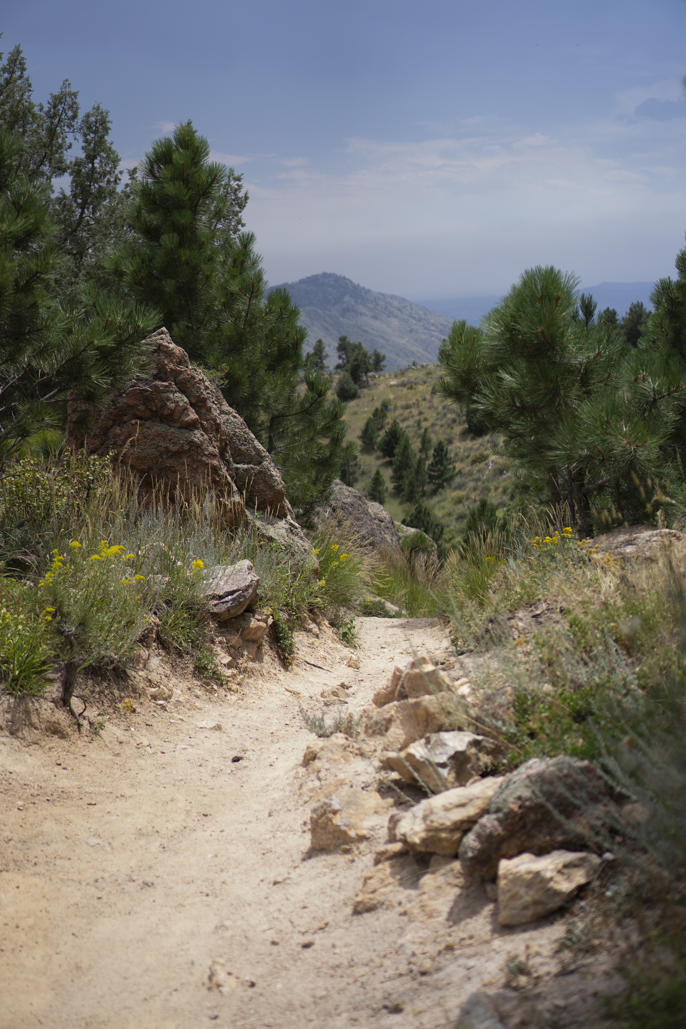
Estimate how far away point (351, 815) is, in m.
2.705
